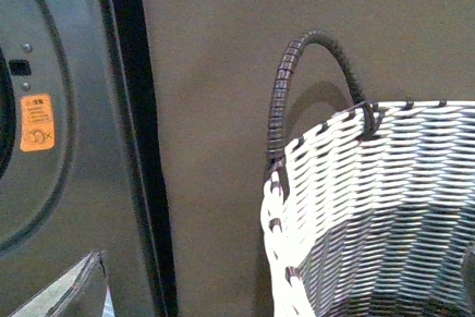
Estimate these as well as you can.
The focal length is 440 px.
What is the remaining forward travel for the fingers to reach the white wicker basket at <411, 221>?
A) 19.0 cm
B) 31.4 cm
B

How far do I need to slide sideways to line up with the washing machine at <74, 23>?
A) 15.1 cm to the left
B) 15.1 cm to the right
A

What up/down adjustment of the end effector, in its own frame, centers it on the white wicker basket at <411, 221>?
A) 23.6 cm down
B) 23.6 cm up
A

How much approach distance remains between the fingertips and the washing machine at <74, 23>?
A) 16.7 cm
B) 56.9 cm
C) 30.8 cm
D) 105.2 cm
C

